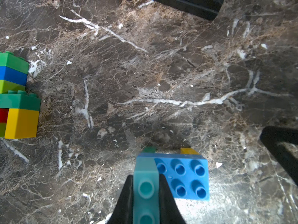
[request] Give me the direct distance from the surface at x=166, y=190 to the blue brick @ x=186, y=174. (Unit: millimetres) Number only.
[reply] 48
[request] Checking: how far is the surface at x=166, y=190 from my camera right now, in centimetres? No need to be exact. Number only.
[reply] 7
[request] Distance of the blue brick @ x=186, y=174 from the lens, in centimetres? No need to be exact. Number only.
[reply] 11
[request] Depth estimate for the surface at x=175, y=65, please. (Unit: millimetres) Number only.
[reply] 185
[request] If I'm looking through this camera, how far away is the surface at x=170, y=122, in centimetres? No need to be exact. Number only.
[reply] 18
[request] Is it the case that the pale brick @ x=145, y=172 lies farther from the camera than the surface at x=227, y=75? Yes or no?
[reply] No.
